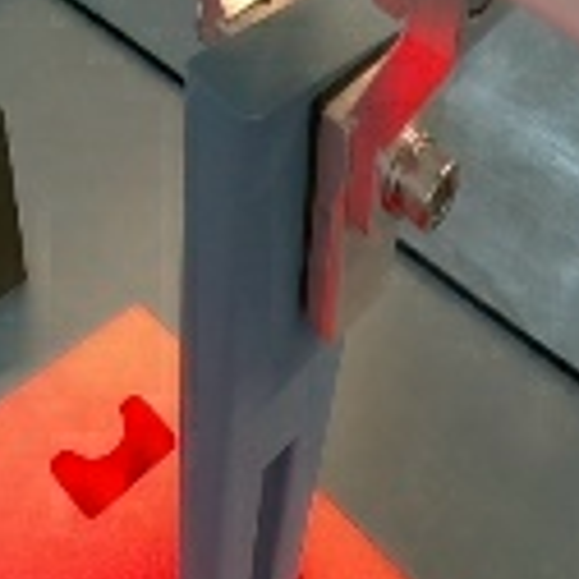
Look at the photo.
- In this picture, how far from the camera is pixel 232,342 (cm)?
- 13 centimeters.
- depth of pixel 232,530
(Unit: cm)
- 15 centimeters.
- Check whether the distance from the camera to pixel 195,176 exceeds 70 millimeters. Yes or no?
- Yes.
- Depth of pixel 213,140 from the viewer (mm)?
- 112 millimeters.
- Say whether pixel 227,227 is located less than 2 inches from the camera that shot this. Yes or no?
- No.
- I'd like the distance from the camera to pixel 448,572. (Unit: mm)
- 302 millimeters.
